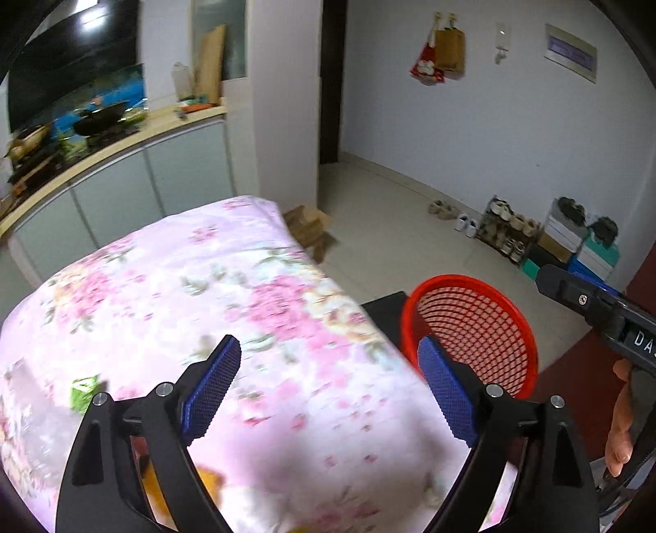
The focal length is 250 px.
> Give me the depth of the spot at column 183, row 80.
Roughly 93.3 centimeters from the viewpoint.
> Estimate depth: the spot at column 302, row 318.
The spot at column 302, row 318 sits about 25.4 centimeters away.
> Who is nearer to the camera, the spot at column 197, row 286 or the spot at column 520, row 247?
It's the spot at column 197, row 286.
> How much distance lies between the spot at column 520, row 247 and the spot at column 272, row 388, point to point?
Straight line: 173.8 centimeters.
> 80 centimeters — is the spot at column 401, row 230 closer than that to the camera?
No.
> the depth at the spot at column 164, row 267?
Around 29.4 centimeters.
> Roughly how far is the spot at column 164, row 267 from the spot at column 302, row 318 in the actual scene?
Approximately 20.8 centimeters.
